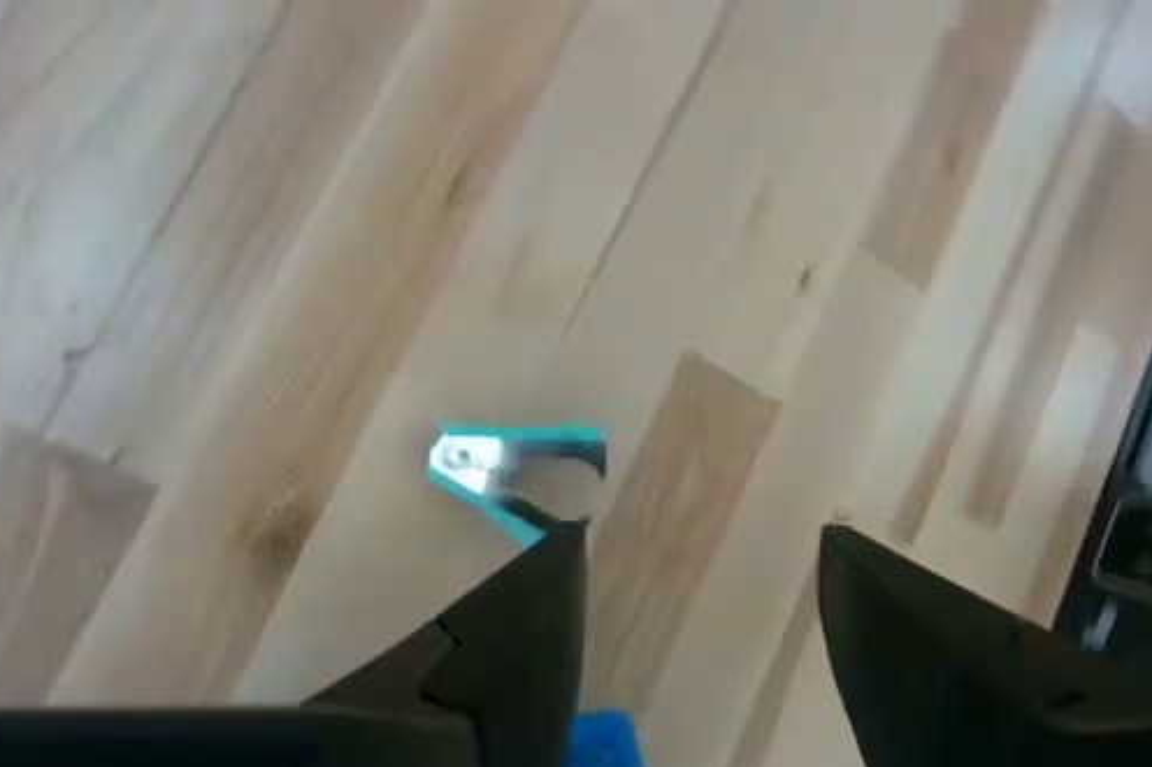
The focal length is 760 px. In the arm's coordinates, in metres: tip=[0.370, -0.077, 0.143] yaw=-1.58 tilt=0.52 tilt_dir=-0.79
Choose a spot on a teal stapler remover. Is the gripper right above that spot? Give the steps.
Teal stapler remover: at (512, 456)
Spot straight below the gripper: (508, 489)
Gap right in the picture ≈ 0.002 m
Gap up in the picture ≈ 0.011 m
Picture right, in the arm's axes = (cos(yaw), sin(yaw)) = (cos(-1.58), sin(-1.58)) = (-0.009, -1.000)
Picture up, in the arm's axes = (-sin(yaw), cos(yaw)) = (1.000, -0.009)
Move = gap right · picture right + gap up · picture up = 0.002 · (-0.009, -1.000) + 0.011 · (1.000, -0.009) = (0.011, -0.002) m
New position = tip + move = (0.370, -0.077) + (0.011, -0.002) = (0.381, -0.079) m
Distance to move = √(0.011² + (-0.002)²) = 0.011 m
Lined up (within 0.02 m)? 0.011 < 0.02, so yes
